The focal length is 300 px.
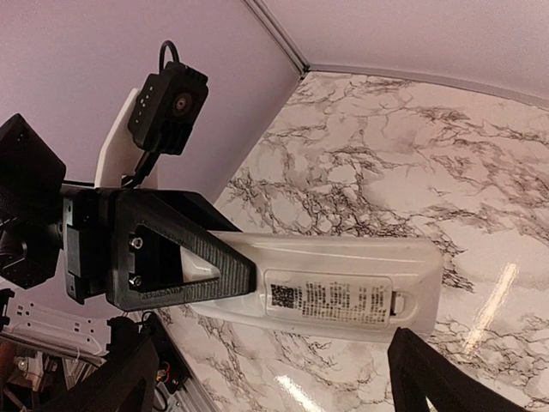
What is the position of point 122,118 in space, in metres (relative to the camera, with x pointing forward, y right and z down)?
(0.156, -0.086, -0.051)

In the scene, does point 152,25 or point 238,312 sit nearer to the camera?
point 238,312

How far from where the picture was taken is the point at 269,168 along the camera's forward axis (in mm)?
627

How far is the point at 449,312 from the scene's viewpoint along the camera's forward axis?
30.5 cm

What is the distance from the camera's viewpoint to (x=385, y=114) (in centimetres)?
50.8

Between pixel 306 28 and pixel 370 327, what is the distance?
69.6cm

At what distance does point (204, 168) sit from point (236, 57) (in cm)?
28.8

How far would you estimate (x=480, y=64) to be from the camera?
38.4 cm

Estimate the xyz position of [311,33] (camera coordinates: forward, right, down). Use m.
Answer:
(0.628, 0.106, -0.409)

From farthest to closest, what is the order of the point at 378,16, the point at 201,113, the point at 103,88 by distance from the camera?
1. the point at 201,113
2. the point at 103,88
3. the point at 378,16

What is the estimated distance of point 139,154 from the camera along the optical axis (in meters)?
0.171

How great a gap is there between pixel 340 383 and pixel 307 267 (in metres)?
0.318

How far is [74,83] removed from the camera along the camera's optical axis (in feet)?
1.543

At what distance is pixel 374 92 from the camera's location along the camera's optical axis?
1.800 feet

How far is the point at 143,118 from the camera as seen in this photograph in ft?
0.500

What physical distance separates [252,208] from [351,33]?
0.433 metres

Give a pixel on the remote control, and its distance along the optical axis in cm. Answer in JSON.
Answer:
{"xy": [342, 289], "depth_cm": 11.4}

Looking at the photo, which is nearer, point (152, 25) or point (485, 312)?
point (485, 312)
